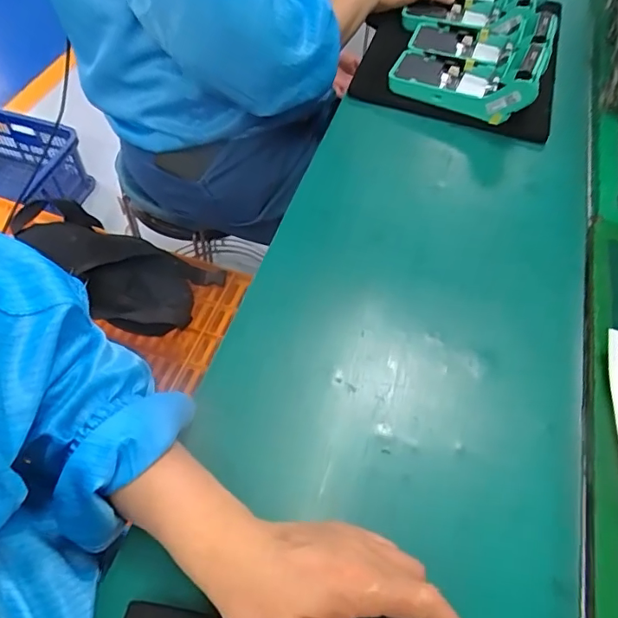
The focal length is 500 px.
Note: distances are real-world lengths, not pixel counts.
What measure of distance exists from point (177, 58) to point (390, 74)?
0.259 meters

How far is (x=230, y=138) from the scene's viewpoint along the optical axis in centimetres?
71.4

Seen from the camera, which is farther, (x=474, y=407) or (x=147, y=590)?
(x=474, y=407)

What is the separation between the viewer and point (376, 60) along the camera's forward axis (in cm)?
64.9

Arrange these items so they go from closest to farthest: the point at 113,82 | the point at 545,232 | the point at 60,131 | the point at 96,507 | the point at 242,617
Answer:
the point at 242,617 < the point at 96,507 < the point at 545,232 < the point at 113,82 < the point at 60,131

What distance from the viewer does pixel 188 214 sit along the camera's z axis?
2.615 feet

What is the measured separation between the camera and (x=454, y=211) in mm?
555

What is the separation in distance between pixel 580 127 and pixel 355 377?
0.464 m

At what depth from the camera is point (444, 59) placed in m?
0.649

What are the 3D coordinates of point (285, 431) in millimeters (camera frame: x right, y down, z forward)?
(-19, 99, 401)

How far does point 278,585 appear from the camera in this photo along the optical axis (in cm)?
26.7

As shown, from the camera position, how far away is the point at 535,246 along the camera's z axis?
0.546 m

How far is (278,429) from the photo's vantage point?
402 millimetres

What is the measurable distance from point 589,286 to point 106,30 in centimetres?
62.0

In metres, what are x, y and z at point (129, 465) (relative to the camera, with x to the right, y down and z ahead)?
(-0.110, 0.095, 0.304)

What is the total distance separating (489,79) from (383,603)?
60.9cm

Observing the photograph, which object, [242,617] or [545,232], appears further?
[545,232]

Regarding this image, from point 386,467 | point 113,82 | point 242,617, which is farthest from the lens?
point 113,82

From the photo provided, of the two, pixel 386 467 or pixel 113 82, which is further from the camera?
pixel 113 82

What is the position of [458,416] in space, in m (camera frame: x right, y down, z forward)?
(0.124, 0.090, 0.415)

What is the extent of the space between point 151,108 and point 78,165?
935 millimetres

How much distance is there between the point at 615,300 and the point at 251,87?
45.5cm

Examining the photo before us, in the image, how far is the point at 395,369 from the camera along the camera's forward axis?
0.422m
